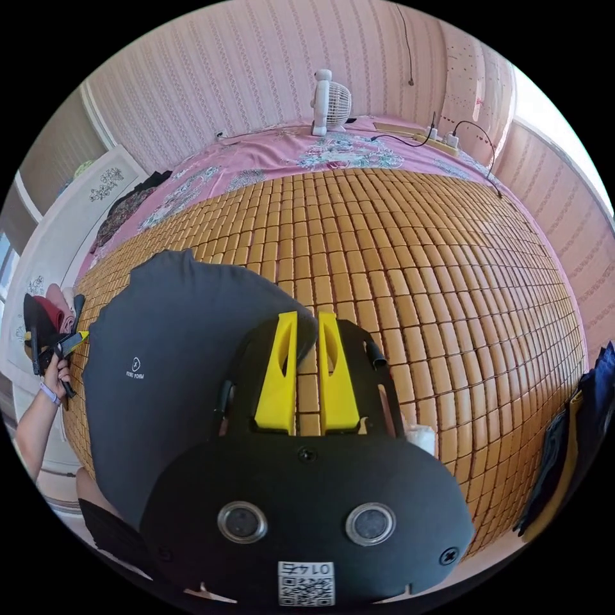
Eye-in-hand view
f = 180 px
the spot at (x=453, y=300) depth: 167 mm
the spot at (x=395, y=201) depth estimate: 245 mm
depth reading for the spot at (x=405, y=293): 180 mm
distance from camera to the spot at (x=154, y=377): 180 mm
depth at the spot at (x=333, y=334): 94 mm
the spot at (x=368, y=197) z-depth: 257 mm
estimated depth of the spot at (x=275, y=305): 190 mm
